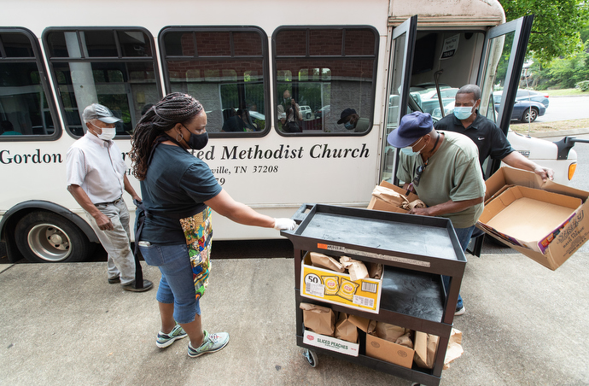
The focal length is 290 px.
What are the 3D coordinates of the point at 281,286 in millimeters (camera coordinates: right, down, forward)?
(-139, 979, 3061)

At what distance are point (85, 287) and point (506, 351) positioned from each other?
13.0 feet

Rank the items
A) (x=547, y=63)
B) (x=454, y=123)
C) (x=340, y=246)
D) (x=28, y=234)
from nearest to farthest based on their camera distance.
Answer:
(x=340, y=246), (x=454, y=123), (x=28, y=234), (x=547, y=63)

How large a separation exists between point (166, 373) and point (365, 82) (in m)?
3.15

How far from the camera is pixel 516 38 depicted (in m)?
2.79

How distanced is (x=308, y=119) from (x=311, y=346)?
219cm

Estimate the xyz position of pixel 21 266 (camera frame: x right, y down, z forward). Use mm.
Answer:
(-3263, 873, 3498)

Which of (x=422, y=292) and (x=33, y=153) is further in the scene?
(x=33, y=153)

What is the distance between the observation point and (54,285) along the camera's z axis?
3.15 m

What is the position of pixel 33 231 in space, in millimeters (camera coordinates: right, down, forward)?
(-3075, 458, 3447)

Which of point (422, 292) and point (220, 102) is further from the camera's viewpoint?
point (220, 102)

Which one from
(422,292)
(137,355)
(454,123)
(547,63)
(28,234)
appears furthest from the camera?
(547,63)

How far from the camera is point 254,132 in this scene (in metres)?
3.16

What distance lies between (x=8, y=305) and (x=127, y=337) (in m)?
1.45

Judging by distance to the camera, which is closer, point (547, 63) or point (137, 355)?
point (137, 355)

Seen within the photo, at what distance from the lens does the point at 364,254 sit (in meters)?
1.61

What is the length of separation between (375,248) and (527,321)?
2028 mm

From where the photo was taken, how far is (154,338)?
96.7 inches

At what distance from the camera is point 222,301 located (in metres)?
2.86

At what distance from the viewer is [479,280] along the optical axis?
3072mm

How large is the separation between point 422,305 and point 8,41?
14.3 ft

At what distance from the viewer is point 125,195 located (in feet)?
11.0

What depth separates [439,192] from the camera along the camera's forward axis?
220 centimetres
